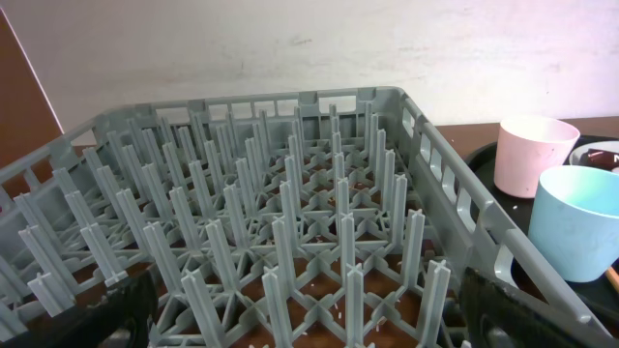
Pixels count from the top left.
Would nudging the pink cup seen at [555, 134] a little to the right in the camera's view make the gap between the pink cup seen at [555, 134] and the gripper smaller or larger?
larger
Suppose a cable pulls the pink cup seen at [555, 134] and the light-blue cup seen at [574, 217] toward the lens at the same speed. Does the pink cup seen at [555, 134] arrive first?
no
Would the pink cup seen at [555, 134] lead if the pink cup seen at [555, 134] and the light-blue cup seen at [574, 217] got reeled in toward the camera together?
no
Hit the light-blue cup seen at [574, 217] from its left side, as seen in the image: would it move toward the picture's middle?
no
